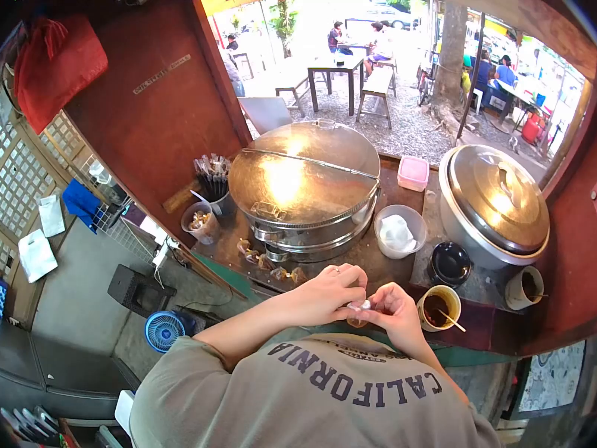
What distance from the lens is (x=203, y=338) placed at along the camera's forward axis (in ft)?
1.114

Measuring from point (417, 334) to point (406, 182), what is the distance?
543 millimetres

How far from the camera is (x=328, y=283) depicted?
334 mm

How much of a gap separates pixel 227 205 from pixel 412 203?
24.75 inches

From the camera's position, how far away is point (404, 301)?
1.063 ft

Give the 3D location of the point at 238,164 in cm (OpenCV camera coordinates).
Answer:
(-16.9, -16.7, 61.9)

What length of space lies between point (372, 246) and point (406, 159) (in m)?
0.371

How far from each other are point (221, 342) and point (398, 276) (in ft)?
1.569

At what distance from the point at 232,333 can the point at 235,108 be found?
762 millimetres

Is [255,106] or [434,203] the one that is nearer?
[434,203]

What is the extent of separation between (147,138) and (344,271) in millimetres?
603

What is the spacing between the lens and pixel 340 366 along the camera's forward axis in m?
0.236

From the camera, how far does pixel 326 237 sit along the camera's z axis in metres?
0.621

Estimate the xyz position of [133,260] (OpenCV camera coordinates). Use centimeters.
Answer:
(-136.1, 27.8, 151.9)

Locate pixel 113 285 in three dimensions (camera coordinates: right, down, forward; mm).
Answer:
(-1472, 464, 1328)

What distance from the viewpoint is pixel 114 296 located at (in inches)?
49.66

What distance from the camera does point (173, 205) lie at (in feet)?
2.115

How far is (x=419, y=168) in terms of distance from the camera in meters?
0.708

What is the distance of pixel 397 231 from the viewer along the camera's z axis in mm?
625

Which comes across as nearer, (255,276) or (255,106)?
(255,276)
